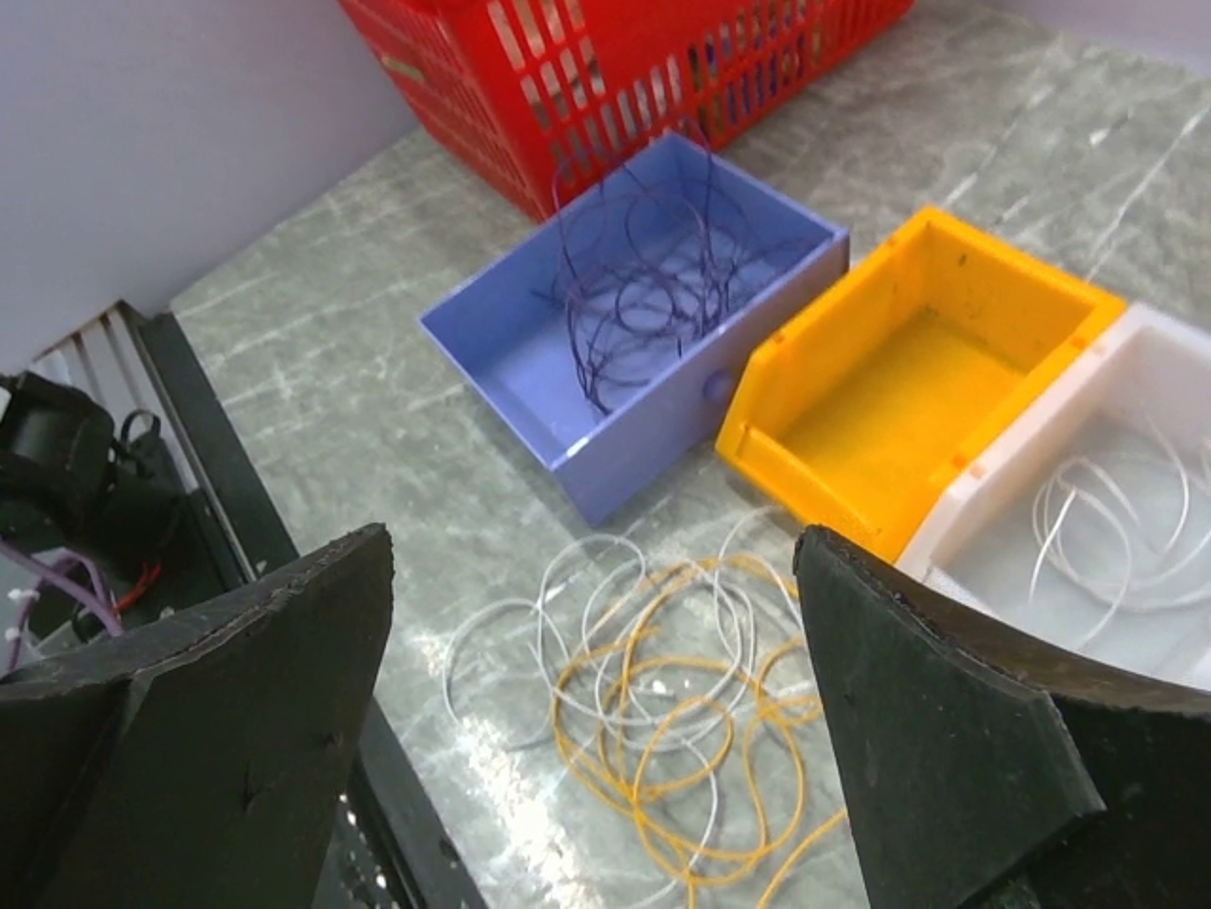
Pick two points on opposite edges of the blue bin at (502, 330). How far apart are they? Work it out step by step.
Physical size ≈ 23.5 cm
Opposite edges: (508, 421), (792, 201)
Apparent size = √((792 - 508)² + (421 - 201)²) = 359 px
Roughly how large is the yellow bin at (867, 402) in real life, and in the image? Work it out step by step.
Physical size ≈ 18.2 cm
Opposite edges: (781, 503), (1013, 251)
Apparent size = √((1013 - 781)² + (503 - 251)²) = 343 px
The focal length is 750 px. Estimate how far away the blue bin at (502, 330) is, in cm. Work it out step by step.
Depth = focal length × physical size / apparent size = 750 × 23.5 / 359 = 49.1 cm
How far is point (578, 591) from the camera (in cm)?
44.1
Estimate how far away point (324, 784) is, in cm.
11.5
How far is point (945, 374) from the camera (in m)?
0.451
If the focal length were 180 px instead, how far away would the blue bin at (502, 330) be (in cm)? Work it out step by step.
Depth = focal length × physical size / apparent size = 180 × 23.5 / 359 = 11.8 cm
